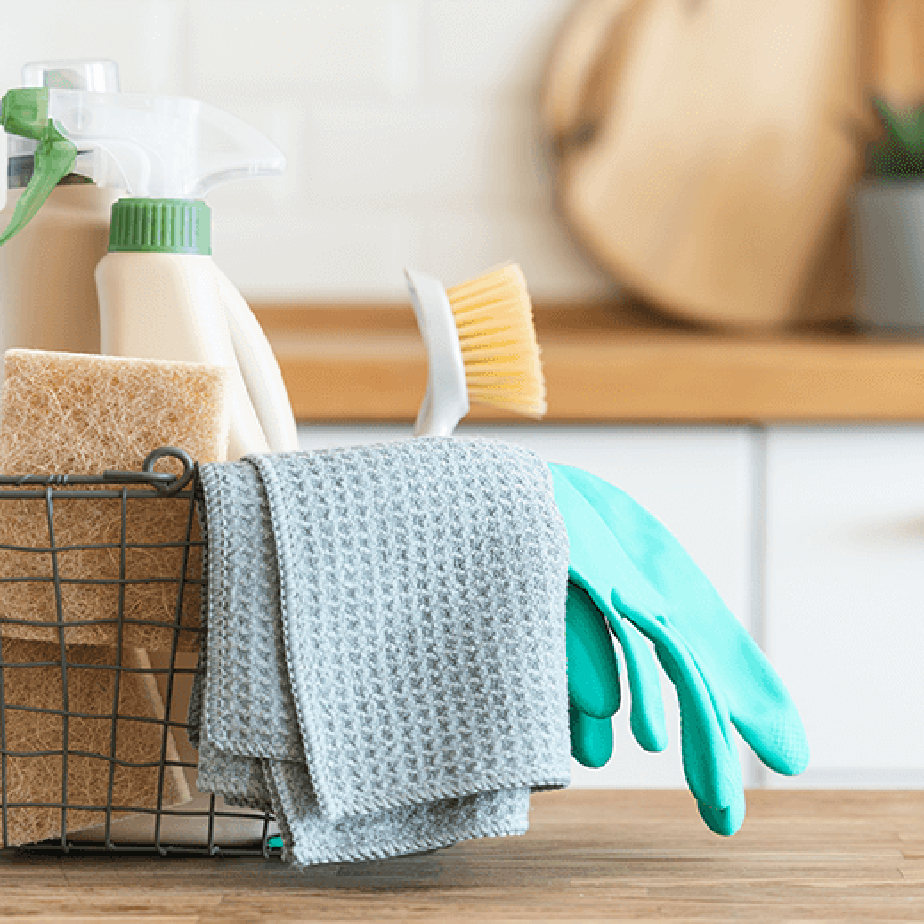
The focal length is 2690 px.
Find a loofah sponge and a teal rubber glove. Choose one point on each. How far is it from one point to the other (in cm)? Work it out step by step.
Loofah sponge: pixel (95, 534), depth ≈ 98.5 cm
Teal rubber glove: pixel (679, 645), depth ≈ 99.0 cm
Difference across the image ≈ 21.8 cm
Depth difference = 99.0 - 98.5 = 0.5 cm
Total distance = sqrt(difference across the image^2 + depth difference^2) = sqrt(21.8^2 + 0.5^2) = 21.8 cm
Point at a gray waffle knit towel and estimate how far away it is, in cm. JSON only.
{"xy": [383, 643], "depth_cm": 96.9}
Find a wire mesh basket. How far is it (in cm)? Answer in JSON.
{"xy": [40, 657], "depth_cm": 100.9}
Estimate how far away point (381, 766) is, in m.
0.97
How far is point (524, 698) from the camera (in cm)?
97.5
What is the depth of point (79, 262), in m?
1.07
